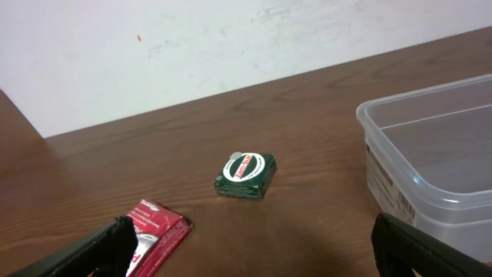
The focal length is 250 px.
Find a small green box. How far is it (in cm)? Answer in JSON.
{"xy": [243, 179], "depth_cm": 31.1}
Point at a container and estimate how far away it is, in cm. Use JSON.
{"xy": [427, 124], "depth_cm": 27.8}
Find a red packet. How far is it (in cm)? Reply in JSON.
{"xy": [163, 228], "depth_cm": 26.9}
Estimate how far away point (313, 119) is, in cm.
42.8
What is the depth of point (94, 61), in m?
0.56
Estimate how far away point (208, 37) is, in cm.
54.3
